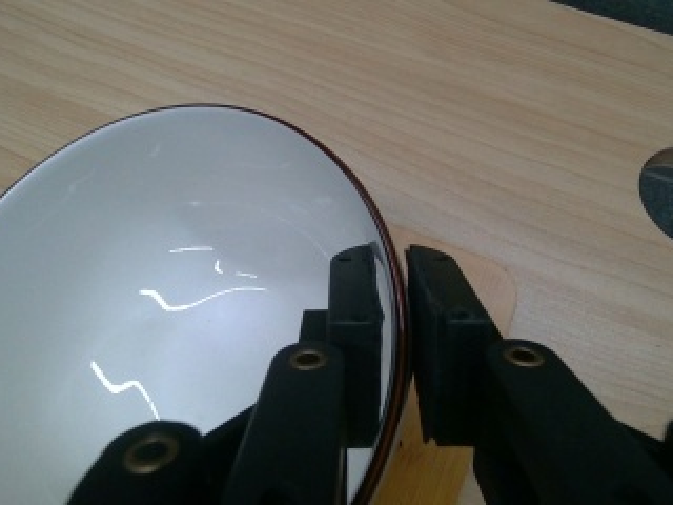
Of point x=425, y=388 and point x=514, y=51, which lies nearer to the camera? I'd say point x=425, y=388.
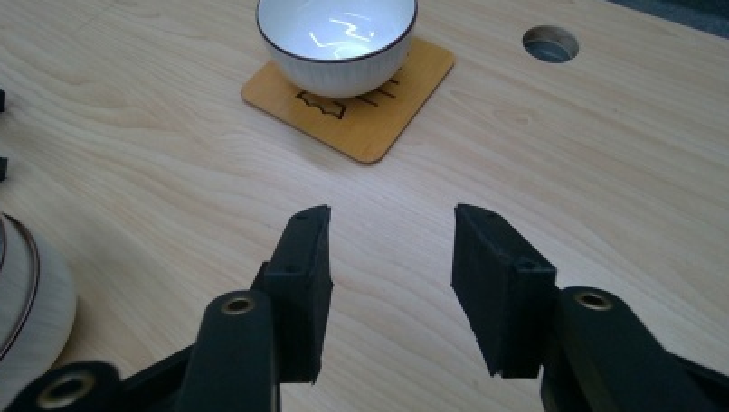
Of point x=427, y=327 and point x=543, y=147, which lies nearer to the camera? I'd say point x=427, y=327.
